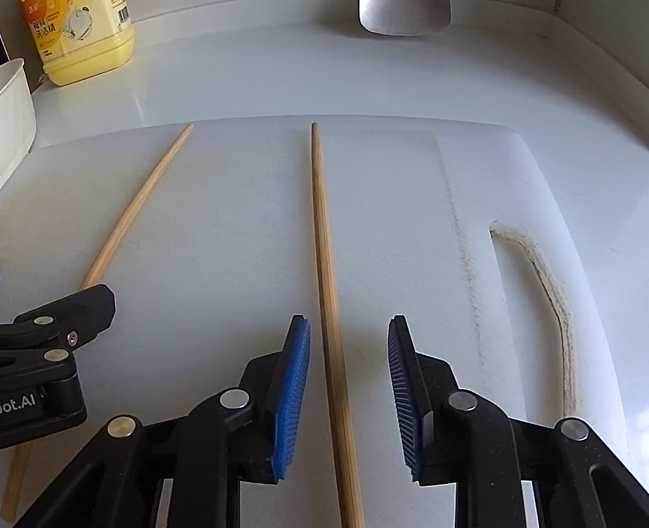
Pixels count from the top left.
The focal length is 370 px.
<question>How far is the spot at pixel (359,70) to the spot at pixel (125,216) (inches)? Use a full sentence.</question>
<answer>distance from the spot at pixel (359,70) to the spot at pixel (125,216) is roughly 8.5 inches</answer>
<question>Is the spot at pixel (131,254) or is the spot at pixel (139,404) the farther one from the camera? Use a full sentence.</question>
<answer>Out of the spot at pixel (131,254) and the spot at pixel (139,404), the one further from the camera is the spot at pixel (131,254).</answer>
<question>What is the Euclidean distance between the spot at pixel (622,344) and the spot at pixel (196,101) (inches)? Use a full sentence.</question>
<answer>The vector from the spot at pixel (622,344) to the spot at pixel (196,101) has a length of 12.6 inches.</answer>
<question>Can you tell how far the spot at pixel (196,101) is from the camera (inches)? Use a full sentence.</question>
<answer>The spot at pixel (196,101) is at a depth of 10.4 inches.</answer>
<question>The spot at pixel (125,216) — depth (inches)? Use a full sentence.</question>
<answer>Relative to the camera, the spot at pixel (125,216) sits at a depth of 6.8 inches.</answer>
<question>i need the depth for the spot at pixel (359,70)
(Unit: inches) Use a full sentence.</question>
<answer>The camera depth at the spot at pixel (359,70) is 10.9 inches.</answer>
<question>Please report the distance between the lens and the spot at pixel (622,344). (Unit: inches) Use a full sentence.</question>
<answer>In this image, the depth of the spot at pixel (622,344) is roughly 4.9 inches.</answer>
